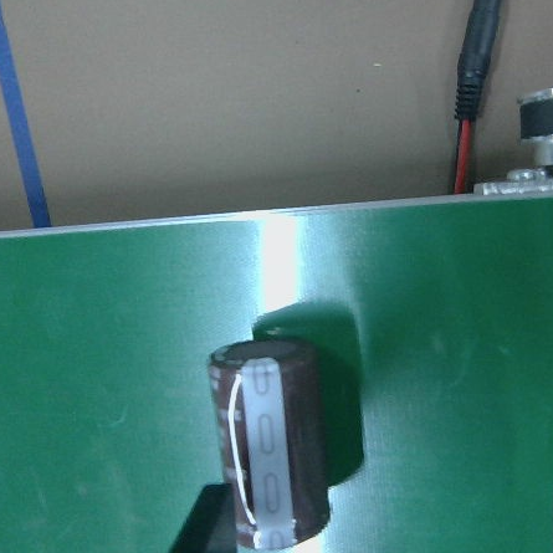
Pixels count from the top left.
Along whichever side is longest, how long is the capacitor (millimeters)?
57
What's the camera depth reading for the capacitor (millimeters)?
153
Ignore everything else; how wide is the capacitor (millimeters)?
29
